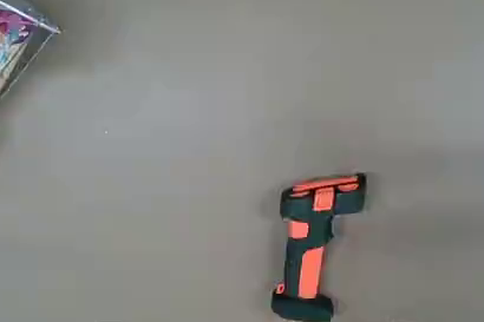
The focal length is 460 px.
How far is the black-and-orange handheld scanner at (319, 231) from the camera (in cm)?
58.2
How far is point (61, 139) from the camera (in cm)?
58.6
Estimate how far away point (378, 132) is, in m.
0.581
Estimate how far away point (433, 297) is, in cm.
60.0
